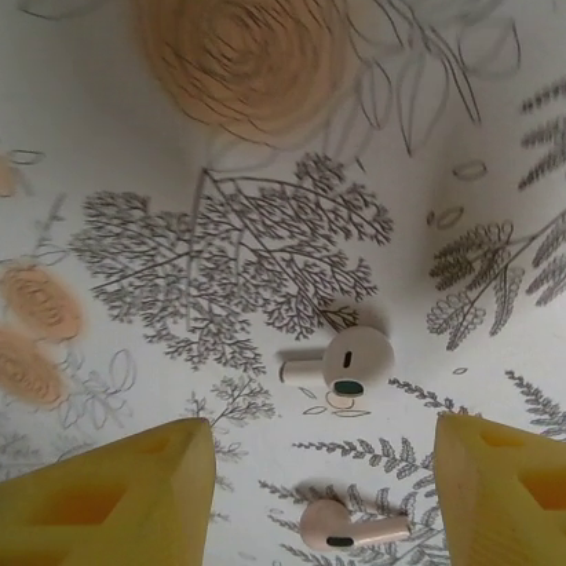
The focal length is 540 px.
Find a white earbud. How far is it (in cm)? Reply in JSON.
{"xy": [328, 528], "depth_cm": 15.5}
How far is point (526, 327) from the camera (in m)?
0.107
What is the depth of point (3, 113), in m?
0.118
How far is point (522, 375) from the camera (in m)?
0.114
